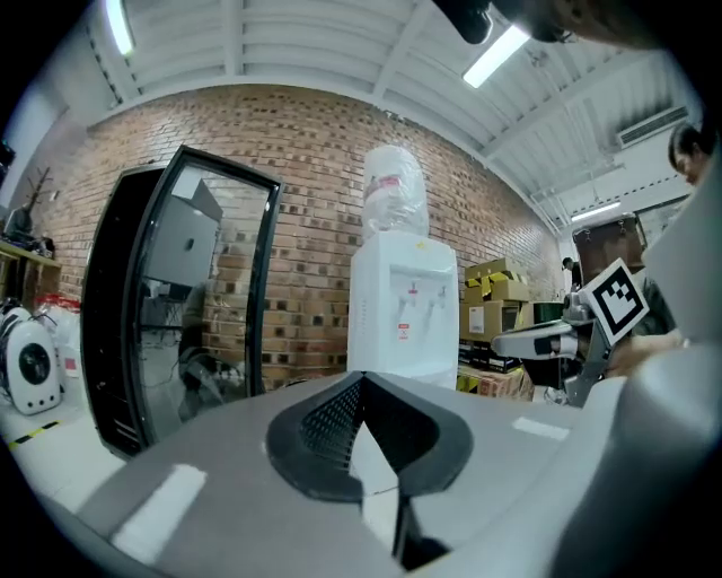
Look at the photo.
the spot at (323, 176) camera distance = 0.870 metres
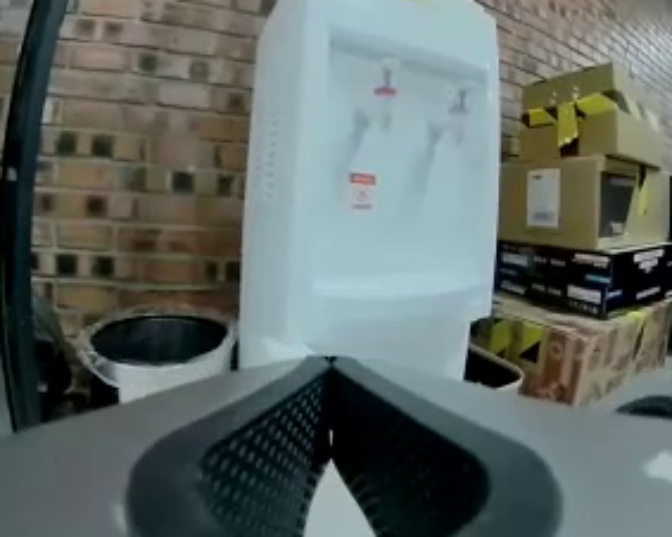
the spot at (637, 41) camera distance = 1.394 metres
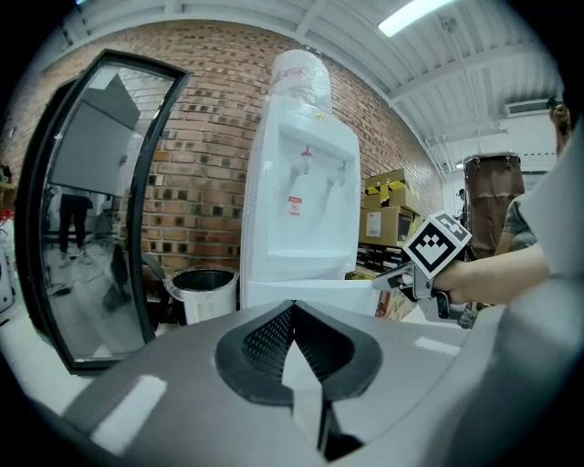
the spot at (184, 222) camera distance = 0.524 metres
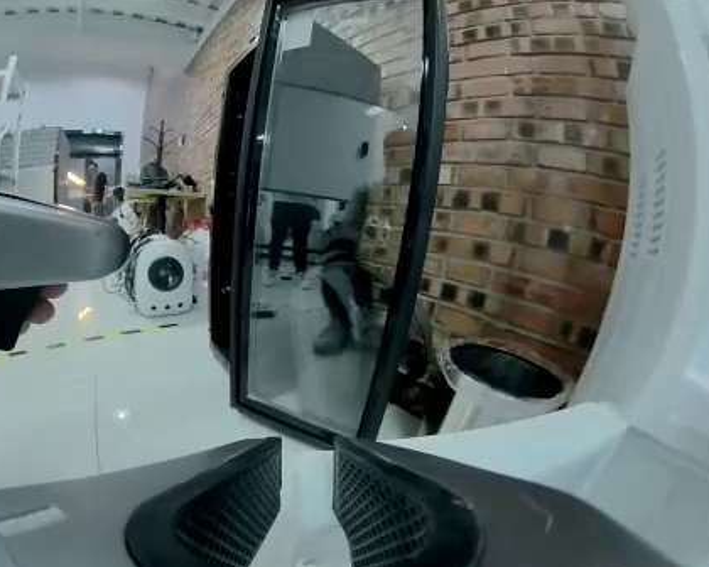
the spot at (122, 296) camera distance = 1.221 metres
